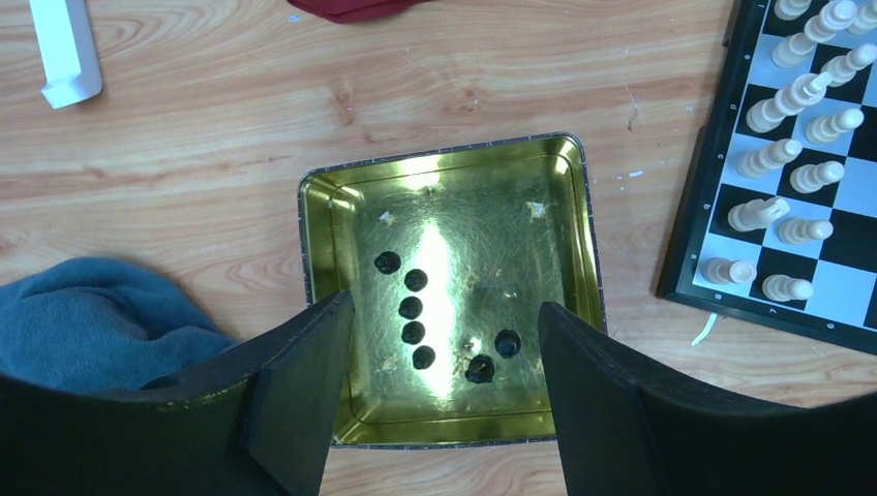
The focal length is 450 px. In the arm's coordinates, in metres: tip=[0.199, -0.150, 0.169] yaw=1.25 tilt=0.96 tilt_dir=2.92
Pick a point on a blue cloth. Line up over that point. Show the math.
Blue cloth: at (104, 328)
Where the gripper would land: (477, 298)
Offset right in the picture ≈ -0.227 m
Offset up in the picture ≈ -0.024 m
Picture right, in the arm's axes = (cos(yaw), sin(yaw)) = (cos(1.25), sin(1.25)) = (0.315, 0.949)
Picture up, in the arm's axes = (-sin(yaw), cos(yaw)) = (-0.949, 0.315)
Move = offset right · picture right + offset up · picture up = -0.227 · (0.315, 0.949) + (-0.024) · (-0.949, 0.315) = (-0.049, -0.223) m
New position = tip + move = (0.199, -0.150) + (-0.049, -0.223) = (0.150, -0.373) m
Distance to move = √((-0.049)² + (-0.223)²) = 0.228 m
Lined up to begin with (within 0.02 m)? 0.228 ≥ 0.02, so no
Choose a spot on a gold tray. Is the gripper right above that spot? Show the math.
Gold tray: at (476, 209)
Where the gripper would land: (477, 298)
Offset right in the picture ≈ -0.001 m
Offset up in the picture ≈ 0.060 m
Picture right, in the arm's axes = (cos(yaw), sin(yaw)) = (cos(1.25), sin(1.25)) = (0.315, 0.949)
Picture up, in the arm's axes = (-sin(yaw), cos(yaw)) = (-0.949, 0.315)
Move = offset right · picture right + offset up · picture up = -0.001 · (0.315, 0.949) + 0.060 · (-0.949, 0.315) = (-0.057, 0.018) m
New position = tip + move = (0.199, -0.150) + (-0.057, 0.018) = (0.142, -0.132) m
Distance to move = √((-0.057)² + 0.018²) = 0.060 m
Lined up (within 0.02 m)? 0.060 ≥ 0.02, so no
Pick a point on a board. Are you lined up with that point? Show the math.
Board: at (836, 262)
Where the gripper would land: (477, 298)
Offset right in the picture ≈ 0.213 m
Offset up in the picture ≈ 0.025 m
Picture right, in the arm's axes = (cos(yaw), sin(yaw)) = (cos(1.25), sin(1.25)) = (0.315, 0.949)
Picture up, in the arm's axes = (-sin(yaw), cos(yaw)) = (-0.949, 0.315)
Move = offset right · picture right + offset up · picture up = 0.213 · (0.315, 0.949) + 0.025 · (-0.949, 0.315) = (0.043, 0.210) m
New position = tip + move = (0.199, -0.150) + (0.043, 0.210) = (0.242, 0.060) m
Distance to move = √(0.043² + 0.210²) = 0.214 m
Lined up (within 0.02 m)? 0.214 ≥ 0.02, so no
